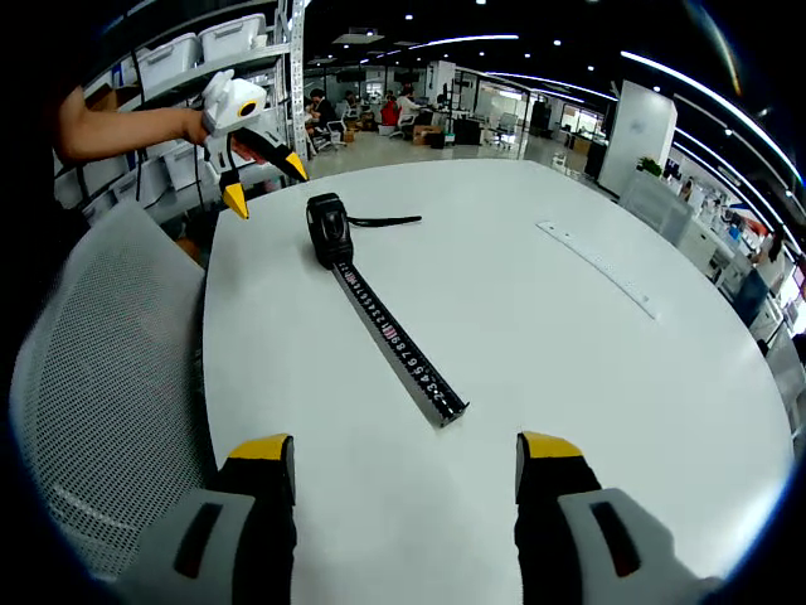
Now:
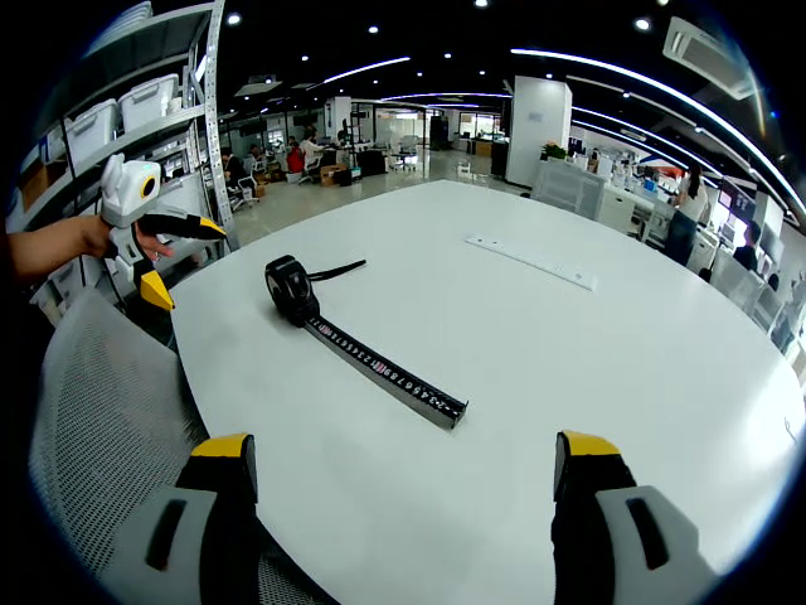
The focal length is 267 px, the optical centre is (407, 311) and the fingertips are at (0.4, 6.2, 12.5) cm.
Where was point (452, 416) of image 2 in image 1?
[445, 413]
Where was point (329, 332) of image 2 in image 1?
[353, 280]
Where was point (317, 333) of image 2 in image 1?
[342, 279]
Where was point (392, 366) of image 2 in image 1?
[402, 334]
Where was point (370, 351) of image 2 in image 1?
[386, 311]
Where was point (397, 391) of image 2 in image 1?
[397, 365]
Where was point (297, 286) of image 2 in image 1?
[332, 225]
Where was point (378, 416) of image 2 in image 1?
[374, 386]
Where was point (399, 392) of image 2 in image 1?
[399, 367]
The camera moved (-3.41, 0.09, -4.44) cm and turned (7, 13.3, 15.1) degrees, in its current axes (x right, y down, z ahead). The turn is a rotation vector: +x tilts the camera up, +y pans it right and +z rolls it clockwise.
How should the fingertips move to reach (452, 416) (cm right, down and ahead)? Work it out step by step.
Match in image 1: (445, 413)
Lens distortion: small
With the camera's turn undone = (445, 413) rotated by (-7, -13.3, -15.1) degrees = (414, 444)
Disparity in x = 414 - 452 = -38 px
Pixels from centre = 414 - 407 = 7 px
Depth = (focal length * move right - pixels from centre * move ahead) / disparity = (267 * (-3.41) - 7 * (-4.44)) / (-38) = (-910.47 - (-31.08)) / (-38) = -879.39 / (-38) = 23.1 cm
Right of the camera: about 4.1 cm
Down from the camera: about 9.7 cm
Offset = (right, down, depth) - fingertips = (4.1, 9.7, 23.1) - (0.4, 6.2, 12.5) = (3.7, 3.5, 10.6) cm
Between the fingers? no
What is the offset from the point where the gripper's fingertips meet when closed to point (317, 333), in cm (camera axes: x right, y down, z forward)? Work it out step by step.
Match in image 1: (342, 279)
Lens distortion: small
With the camera's turn undone = (342, 279) rotated by (-7, -13.3, -15.1) degrees = (270, 338)
Disparity in x = 270 - 317 = -47 px
Pixels from centre = 270 - 407 = -137 px
Depth = (focal length * move right - pixels from centre * move ahead) / disparity = (267 * (-3.41) - (-137) * (-4.44)) / (-47) = (-910.47 - 608.28) / (-47) = -1518.75 / (-47) = 32.3 cm
Right of the camera: about -11.4 cm
Down from the camera: about 2.7 cm
Offset = (right, down, depth) - fingertips = (-11.4, 2.7, 32.3) - (0.4, 6.2, 12.5) = (-11.8, -3.5, 19.8) cm
Between the fingers? no
